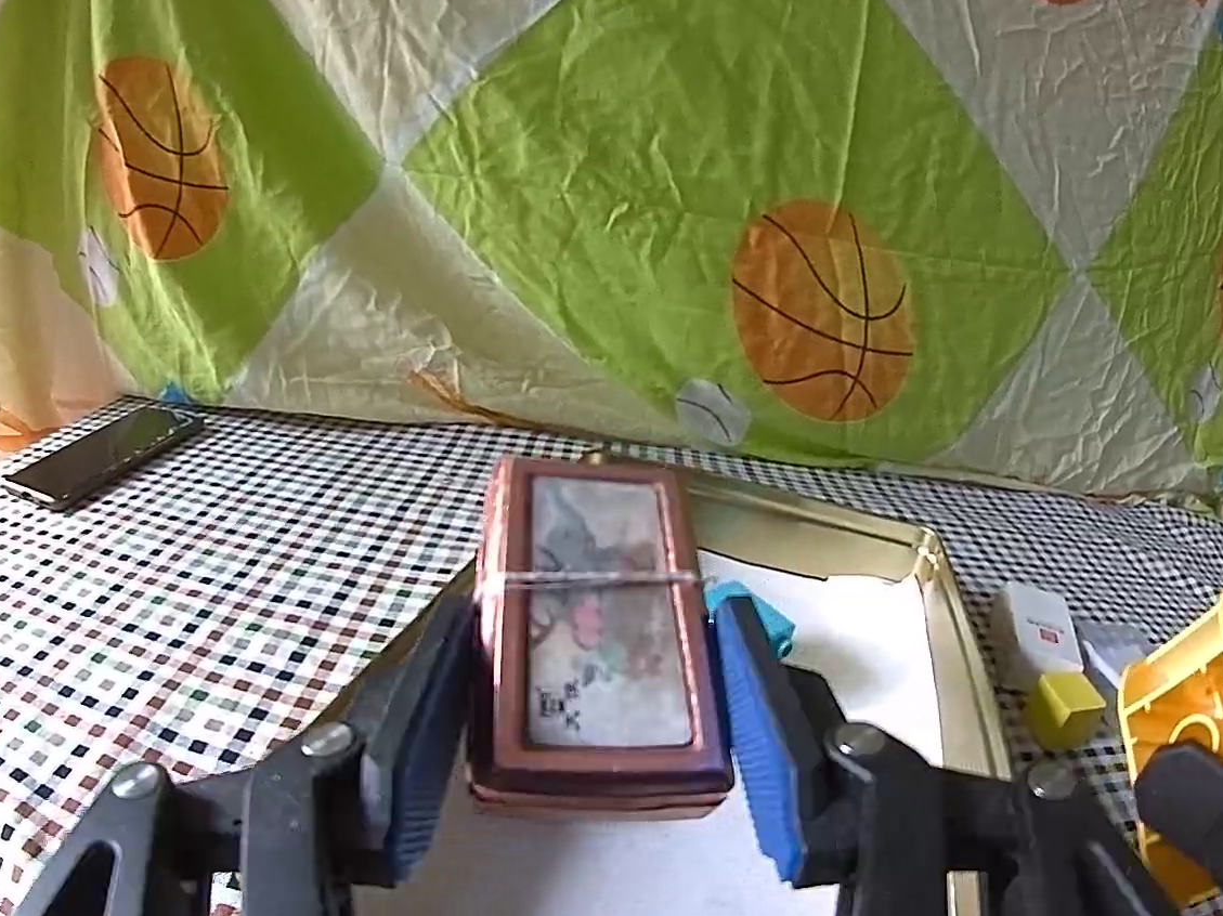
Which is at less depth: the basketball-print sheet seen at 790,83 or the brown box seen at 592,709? The brown box
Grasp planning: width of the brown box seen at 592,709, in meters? Approximately 0.038 meters
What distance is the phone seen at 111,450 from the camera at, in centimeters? Approximately 36.9 centimeters
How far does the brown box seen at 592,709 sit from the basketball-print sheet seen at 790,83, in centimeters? Approximately 43.4 centimeters
